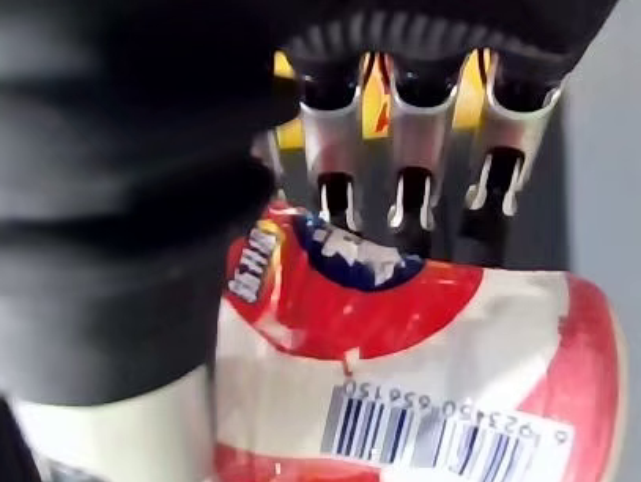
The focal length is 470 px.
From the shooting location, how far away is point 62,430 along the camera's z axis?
6.7 centimetres

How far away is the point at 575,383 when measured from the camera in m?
0.089

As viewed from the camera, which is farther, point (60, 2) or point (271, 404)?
point (271, 404)

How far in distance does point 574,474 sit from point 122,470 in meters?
0.081

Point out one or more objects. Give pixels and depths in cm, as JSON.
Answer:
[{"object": "tub", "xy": [421, 396], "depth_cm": 9.2}]

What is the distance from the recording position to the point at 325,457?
3.59 inches

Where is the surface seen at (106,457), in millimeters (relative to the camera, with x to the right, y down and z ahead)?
(-32, 32, 69)

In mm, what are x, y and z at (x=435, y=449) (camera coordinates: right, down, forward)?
(23, 41, 90)

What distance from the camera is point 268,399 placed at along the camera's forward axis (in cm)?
9.3

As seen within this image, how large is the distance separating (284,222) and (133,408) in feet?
0.168

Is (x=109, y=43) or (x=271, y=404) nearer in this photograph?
(x=109, y=43)

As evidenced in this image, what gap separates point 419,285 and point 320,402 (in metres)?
0.032

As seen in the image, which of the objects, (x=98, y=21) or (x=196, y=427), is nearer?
(x=98, y=21)

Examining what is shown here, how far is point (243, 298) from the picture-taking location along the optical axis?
9.7 cm

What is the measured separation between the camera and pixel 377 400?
9.3cm

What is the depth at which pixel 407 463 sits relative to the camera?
9.1cm

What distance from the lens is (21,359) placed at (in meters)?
0.061
